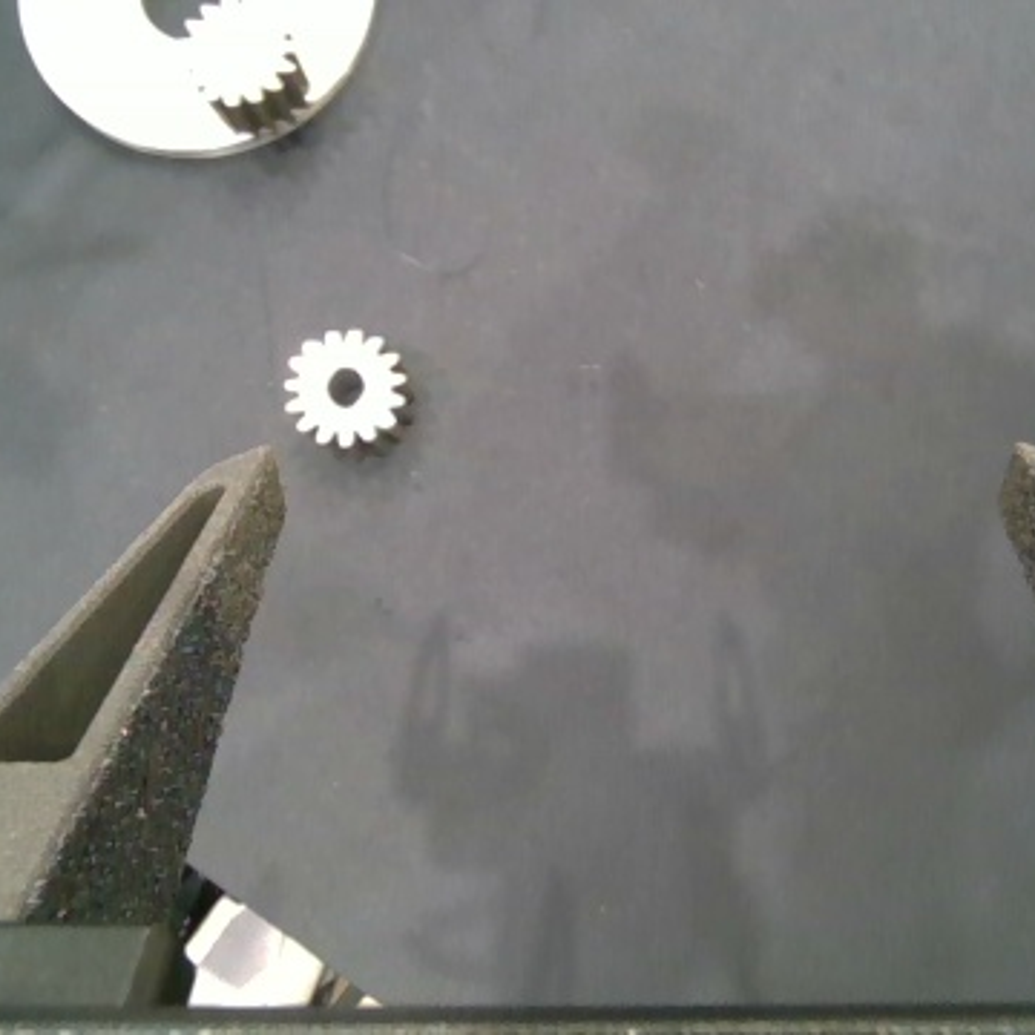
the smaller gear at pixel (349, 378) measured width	4.1 cm
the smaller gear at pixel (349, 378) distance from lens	33.8 cm
